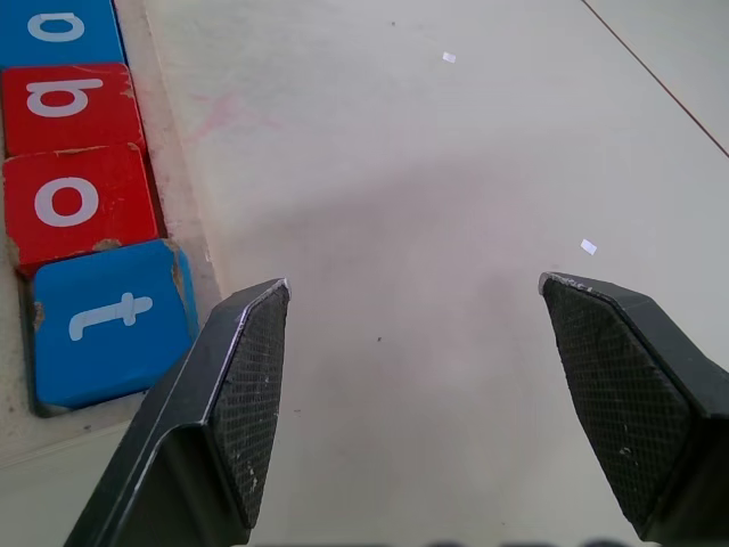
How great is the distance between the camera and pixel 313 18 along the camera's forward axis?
0.579 ft

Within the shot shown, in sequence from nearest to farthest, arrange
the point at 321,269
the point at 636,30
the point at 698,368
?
the point at 698,368
the point at 321,269
the point at 636,30

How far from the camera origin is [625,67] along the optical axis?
8.19 inches

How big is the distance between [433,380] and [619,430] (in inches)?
2.00

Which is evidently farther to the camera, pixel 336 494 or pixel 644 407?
pixel 336 494

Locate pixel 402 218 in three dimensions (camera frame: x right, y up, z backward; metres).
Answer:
(0.014, 0.017, -0.141)

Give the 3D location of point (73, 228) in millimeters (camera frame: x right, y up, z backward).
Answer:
(-67, 10, -105)

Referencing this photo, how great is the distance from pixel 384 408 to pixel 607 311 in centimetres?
5.8

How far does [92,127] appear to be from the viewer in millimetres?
118

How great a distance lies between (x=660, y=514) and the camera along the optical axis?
0.06 m

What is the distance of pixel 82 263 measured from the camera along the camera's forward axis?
10.1cm

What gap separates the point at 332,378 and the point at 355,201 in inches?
2.24

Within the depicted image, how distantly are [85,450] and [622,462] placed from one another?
0.10 metres

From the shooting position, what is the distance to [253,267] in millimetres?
122

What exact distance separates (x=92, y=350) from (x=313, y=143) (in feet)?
0.30

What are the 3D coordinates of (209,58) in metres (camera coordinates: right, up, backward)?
(-0.052, 0.074, -0.154)

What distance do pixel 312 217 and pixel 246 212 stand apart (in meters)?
0.02

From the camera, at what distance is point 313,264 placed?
0.13 meters

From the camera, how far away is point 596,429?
0.08 meters

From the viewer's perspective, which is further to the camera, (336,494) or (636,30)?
(636,30)

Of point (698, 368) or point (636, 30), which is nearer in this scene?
point (698, 368)

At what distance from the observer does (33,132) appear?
0.11 m

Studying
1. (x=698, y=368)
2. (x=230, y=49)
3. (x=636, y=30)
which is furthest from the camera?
(x=636, y=30)
